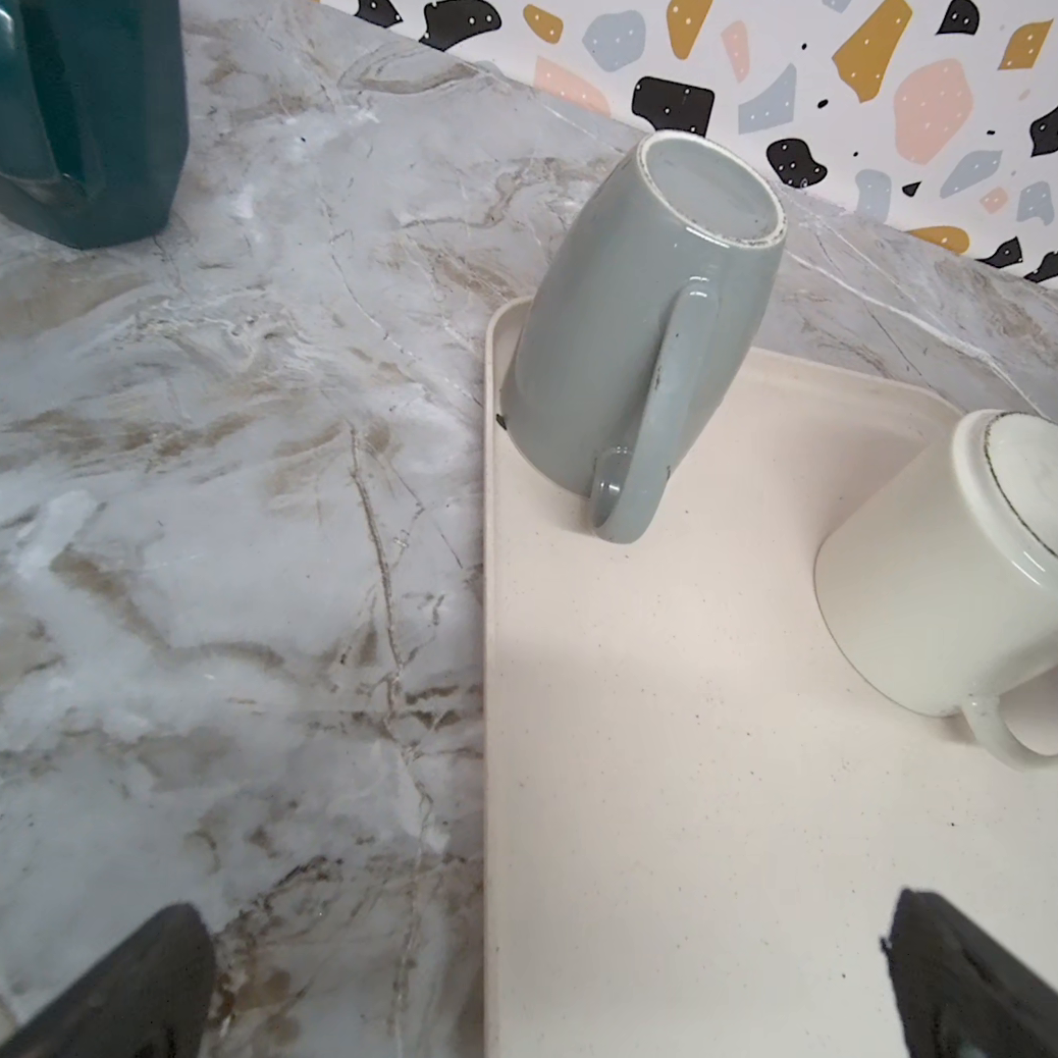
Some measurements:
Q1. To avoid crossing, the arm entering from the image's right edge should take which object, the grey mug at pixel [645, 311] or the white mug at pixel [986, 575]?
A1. the white mug

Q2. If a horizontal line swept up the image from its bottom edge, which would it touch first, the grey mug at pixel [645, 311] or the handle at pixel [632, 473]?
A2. the handle

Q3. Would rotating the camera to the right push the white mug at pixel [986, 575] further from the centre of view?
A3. no

